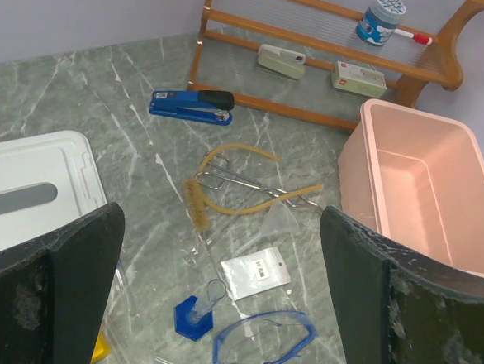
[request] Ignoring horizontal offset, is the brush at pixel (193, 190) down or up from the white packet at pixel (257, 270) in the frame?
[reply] Up
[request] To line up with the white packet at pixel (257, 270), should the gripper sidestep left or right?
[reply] Right
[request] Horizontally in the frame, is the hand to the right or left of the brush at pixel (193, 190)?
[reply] Right
